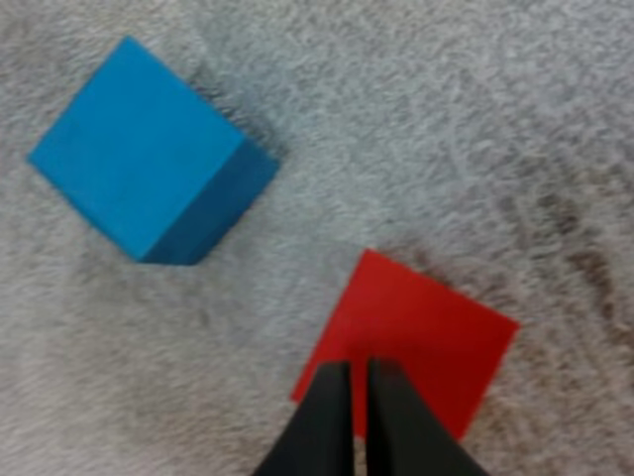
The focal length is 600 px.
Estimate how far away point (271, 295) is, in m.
0.171
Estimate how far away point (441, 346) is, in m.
0.130
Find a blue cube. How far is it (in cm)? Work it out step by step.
Location: (142, 156)
Edges: (74, 97), (227, 230)
Apparent size = sqrt((227 - 74)**2 + (230 - 97)**2) = 203 px
Real size ~ 5.0 cm
Depth = focal length * real size / apparent size = 600 * 5.0 / 203 = 14.8 cm
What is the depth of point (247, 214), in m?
0.173
